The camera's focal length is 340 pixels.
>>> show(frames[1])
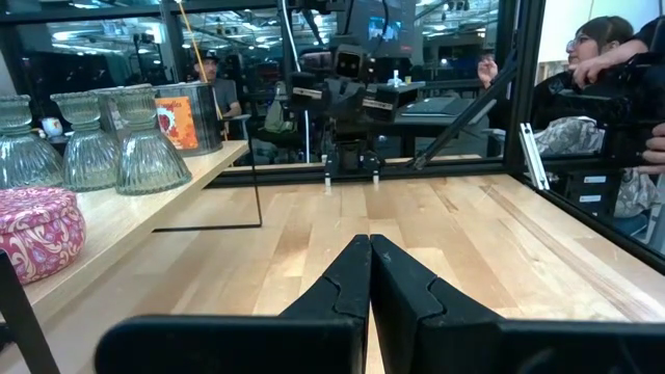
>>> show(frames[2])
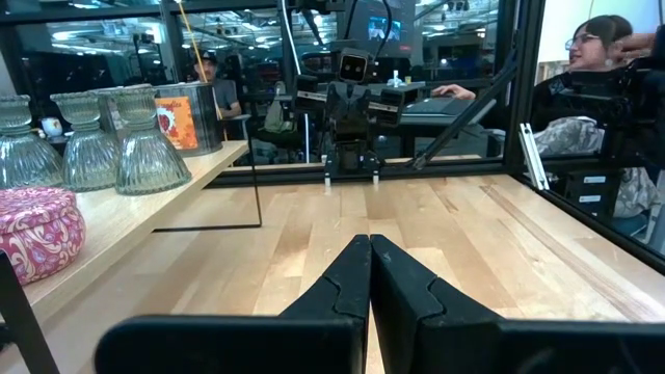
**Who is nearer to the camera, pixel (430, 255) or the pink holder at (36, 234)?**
the pink holder at (36, 234)

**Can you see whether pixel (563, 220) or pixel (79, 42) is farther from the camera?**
pixel (79, 42)

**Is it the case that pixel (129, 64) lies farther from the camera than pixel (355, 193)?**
yes

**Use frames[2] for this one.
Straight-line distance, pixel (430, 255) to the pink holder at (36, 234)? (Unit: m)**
about 0.407 m

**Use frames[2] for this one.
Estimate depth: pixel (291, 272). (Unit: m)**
about 0.435 m

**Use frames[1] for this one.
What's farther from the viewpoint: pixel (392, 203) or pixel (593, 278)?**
pixel (392, 203)

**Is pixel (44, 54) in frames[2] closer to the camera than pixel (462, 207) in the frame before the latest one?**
no

